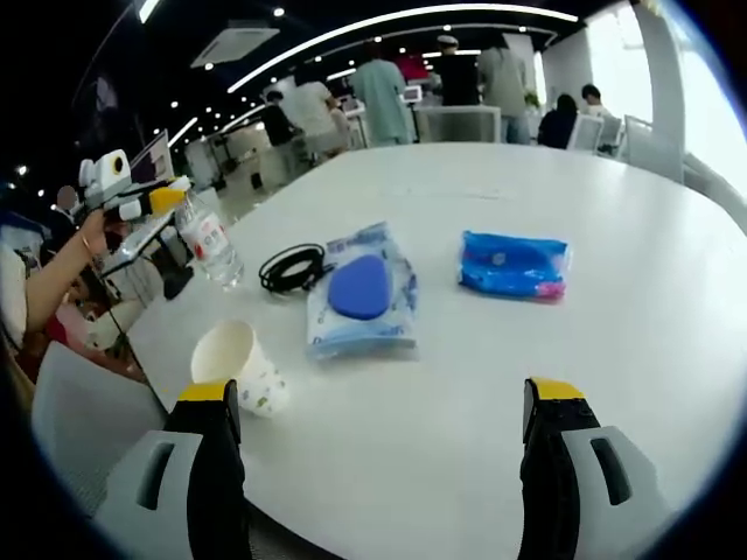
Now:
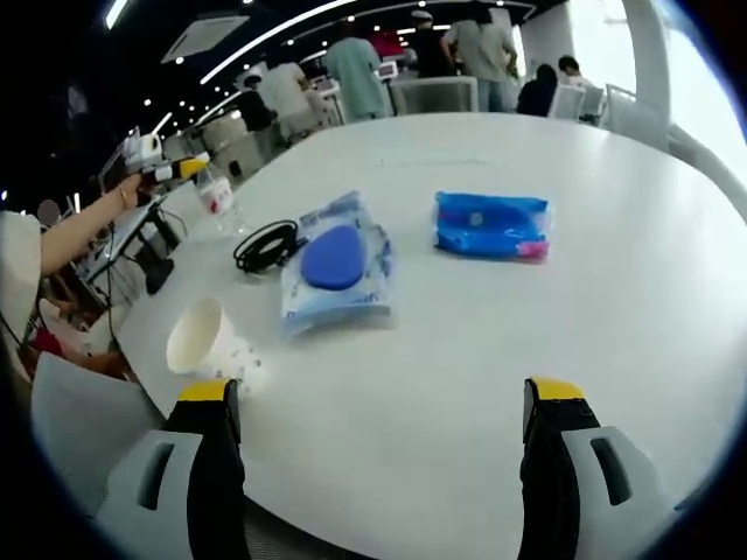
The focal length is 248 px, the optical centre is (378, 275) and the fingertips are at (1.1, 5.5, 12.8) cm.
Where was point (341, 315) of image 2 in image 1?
[368, 345]
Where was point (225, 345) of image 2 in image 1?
[254, 367]
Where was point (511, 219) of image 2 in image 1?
[532, 261]
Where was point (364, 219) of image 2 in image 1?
[391, 251]
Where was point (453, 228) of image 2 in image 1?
[477, 266]
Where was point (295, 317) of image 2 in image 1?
[322, 344]
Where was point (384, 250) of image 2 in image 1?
[410, 283]
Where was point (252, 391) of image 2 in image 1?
[274, 410]
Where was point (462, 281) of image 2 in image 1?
[483, 319]
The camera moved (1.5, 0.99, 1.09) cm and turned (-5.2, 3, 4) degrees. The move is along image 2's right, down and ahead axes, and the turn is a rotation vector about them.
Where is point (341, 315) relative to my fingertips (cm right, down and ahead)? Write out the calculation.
Match in image 1: (368, 345)
Lens distortion: small
Without the rotation = (368, 345) rotated by (5.2, -3, -4) degrees = (359, 322)
Shift in x = 359 - 341 = 18 px
Pixels from centre = 359 - 378 = -19 px
Depth = (focal length × move right - pixels from centre × move ahead) / shift = (248 × 1.5 - (-19) × 1.09) / 18 = (372 - (-20.71)) / 18 = 392.71 / 18 = 21.8 cm
Right of the camera = (x - centre x) × depth / focal length = (341 - 378) × 21.8 / 248 = -3.3 cm
Down from the camera = (y - centre y) × depth / focal length = (315 - 275) × 21.8 / 248 = 3.5 cm
Offset = (right, down, depth) - fingertips = (-3.3, 3.5, 21.8) - (1.1, 5.5, 12.8) = (-4.4, -2.0, 9.0) cm
Between the fingers? no
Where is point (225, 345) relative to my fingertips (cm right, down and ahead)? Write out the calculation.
Match in image 1: (254, 367)
Lens distortion: too large to triangulate
Depth by eye ≈ 15.0 cm
Right of the camera ≈ -11.1 cm
Down from the camera ≈ 5.1 cm
Offset = (right, down, depth) - fingertips = (-11.1, 5.1, 15.0) - (1.1, 5.5, 12.8) = (-12.2, -0.4, 2.2) cm
Between the fingers? no
